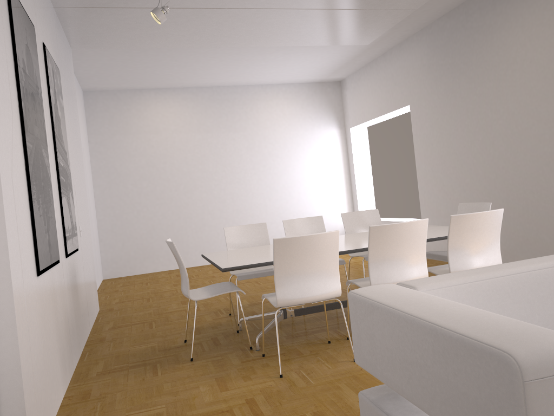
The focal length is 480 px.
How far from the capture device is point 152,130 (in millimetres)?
9200

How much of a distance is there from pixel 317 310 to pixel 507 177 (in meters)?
3.25

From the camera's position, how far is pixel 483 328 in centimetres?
109

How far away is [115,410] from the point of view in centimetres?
294

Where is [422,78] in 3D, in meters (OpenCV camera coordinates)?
(2.26, -1.85, 7.43)

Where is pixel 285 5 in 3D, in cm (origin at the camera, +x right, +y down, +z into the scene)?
(10, -216, 539)

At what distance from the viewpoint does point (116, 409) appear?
9.68ft

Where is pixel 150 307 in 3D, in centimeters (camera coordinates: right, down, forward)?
(-156, 135, 589)

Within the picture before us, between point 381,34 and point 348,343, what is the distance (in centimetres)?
472

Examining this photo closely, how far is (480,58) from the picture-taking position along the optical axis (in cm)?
618

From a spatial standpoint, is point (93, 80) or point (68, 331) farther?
point (93, 80)

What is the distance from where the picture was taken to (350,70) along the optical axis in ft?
31.0

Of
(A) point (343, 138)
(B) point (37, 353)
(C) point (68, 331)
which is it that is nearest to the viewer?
(B) point (37, 353)

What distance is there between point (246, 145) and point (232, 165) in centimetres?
49

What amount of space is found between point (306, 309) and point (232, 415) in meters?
1.67

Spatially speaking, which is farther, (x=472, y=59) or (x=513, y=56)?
(x=472, y=59)

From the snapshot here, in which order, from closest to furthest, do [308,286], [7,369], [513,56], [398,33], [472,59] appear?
[7,369]
[308,286]
[513,56]
[472,59]
[398,33]

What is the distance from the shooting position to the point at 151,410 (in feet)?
9.46

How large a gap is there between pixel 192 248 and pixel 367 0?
5.70m

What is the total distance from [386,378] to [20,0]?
10.9ft

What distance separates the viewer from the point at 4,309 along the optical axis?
230 cm

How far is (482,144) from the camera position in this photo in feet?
20.7

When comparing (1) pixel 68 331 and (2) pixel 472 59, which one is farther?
(2) pixel 472 59
